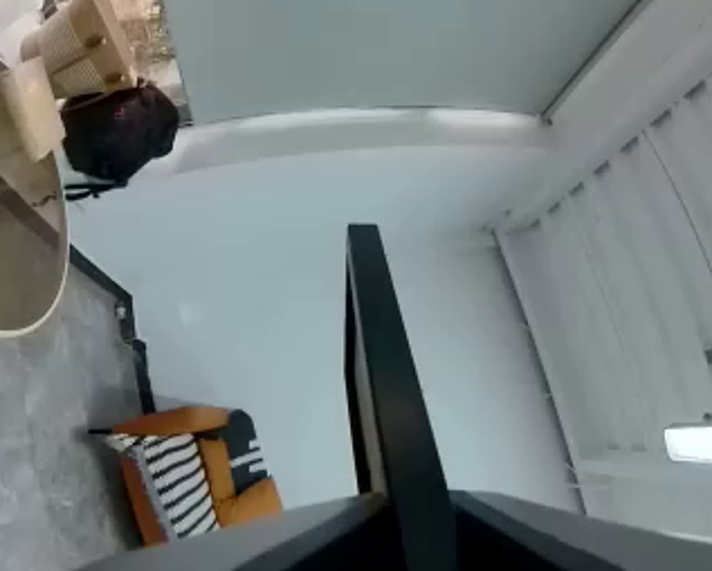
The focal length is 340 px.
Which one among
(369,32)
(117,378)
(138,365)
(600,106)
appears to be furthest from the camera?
(138,365)

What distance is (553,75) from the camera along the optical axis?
1398 mm

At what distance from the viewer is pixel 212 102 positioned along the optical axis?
126.0 cm

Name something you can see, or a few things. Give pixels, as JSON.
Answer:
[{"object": "thin dark blade", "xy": [378, 390]}]

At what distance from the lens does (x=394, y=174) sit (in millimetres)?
1642

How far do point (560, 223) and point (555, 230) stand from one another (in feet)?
0.209

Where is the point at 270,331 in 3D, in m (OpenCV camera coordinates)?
(-0.544, 0.284, 2.157)

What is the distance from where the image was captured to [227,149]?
1.332 meters

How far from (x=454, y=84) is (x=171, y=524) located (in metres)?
2.257

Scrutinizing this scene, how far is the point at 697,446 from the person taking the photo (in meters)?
0.957

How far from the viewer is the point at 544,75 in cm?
139.6

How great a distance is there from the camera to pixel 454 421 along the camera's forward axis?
2.068 m

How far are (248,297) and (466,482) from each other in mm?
1885

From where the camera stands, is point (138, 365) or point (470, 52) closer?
point (470, 52)

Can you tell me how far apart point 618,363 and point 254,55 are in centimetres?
253.8

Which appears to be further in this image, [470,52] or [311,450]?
[311,450]

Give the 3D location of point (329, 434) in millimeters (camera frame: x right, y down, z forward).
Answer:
(-188, 908, 1976)

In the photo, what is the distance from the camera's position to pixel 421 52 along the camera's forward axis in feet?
4.052
